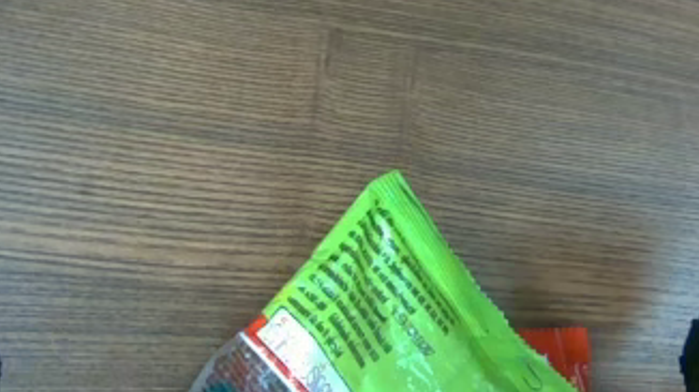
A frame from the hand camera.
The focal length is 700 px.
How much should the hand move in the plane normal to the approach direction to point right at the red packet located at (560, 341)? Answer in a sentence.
The sideways and vertical offset from the gripper's axis to the red packet located at (560, 341) is 84 mm to the right and 132 mm down.
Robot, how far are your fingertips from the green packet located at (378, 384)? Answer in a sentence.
The distance separating the green packet located at (378, 384) from the fingertips is 144 mm.
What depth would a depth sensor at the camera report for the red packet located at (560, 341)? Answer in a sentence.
In camera coordinates, the red packet located at (560, 341) has a depth of 271 mm.
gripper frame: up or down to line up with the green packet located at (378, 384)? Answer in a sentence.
For pointing at the green packet located at (378, 384), the required vertical shift in the gripper's own frame is down.
